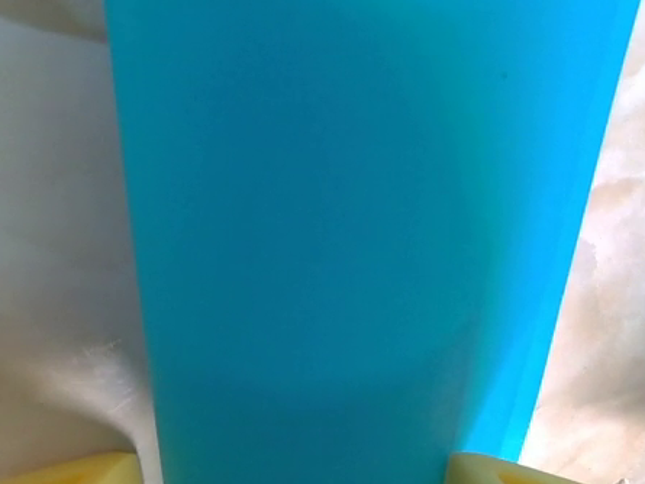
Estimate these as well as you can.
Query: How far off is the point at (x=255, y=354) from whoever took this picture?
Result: ~0.086 m.
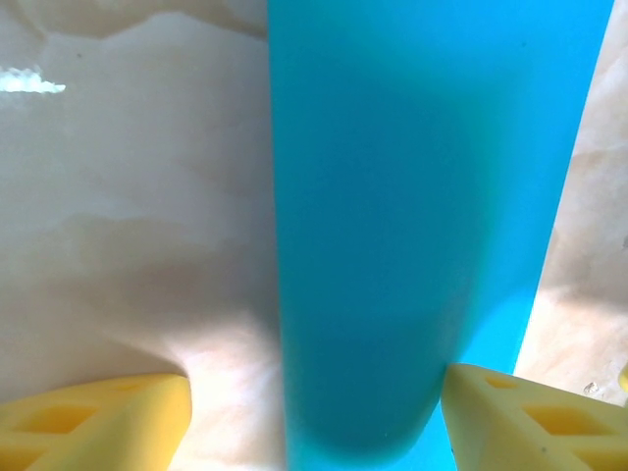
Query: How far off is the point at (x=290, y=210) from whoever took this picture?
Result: ~0.078 m.
